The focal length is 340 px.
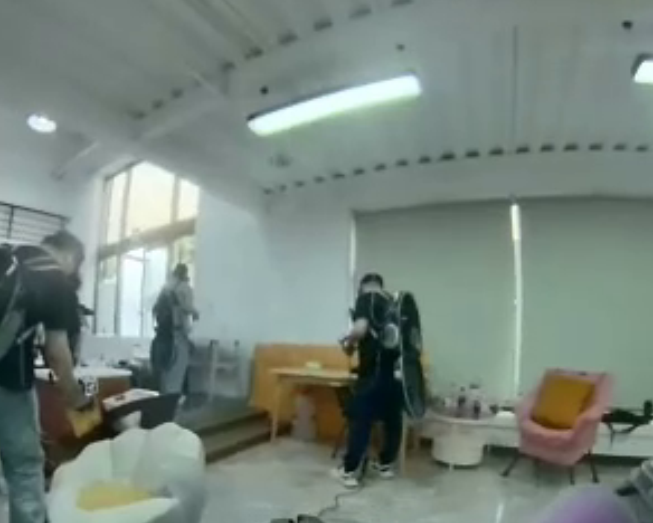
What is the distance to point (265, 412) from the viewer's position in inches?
141.03

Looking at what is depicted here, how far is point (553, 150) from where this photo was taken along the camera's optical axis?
3.177 metres

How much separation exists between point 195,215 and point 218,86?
2898mm

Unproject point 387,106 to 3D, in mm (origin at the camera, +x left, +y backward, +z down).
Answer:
(-506, -2799, -1280)

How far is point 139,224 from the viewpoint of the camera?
553.5 centimetres

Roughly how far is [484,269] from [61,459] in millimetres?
4002

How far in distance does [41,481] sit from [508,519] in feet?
8.617

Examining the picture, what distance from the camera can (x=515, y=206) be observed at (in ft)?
11.271

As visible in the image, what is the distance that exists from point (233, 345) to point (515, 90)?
377.5 centimetres

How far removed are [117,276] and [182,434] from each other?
5.068 m

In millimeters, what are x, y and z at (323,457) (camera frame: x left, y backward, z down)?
(-1, -2716, 1759)

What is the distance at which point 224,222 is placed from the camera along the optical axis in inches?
186.72

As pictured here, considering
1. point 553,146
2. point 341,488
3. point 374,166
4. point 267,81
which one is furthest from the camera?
point 374,166

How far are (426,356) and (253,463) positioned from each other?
208.0cm

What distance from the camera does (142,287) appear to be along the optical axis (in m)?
5.223

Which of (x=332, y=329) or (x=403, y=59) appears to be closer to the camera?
(x=403, y=59)

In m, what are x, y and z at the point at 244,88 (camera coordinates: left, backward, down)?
(0.586, -2.538, -1.349)

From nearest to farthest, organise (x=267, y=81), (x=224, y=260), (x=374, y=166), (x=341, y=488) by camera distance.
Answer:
(x=341, y=488) → (x=267, y=81) → (x=374, y=166) → (x=224, y=260)

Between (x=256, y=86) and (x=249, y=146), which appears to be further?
(x=249, y=146)

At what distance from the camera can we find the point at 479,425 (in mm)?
2626

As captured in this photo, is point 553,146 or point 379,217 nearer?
point 553,146

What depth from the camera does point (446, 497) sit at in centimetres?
196.6

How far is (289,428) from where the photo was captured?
3.470 meters
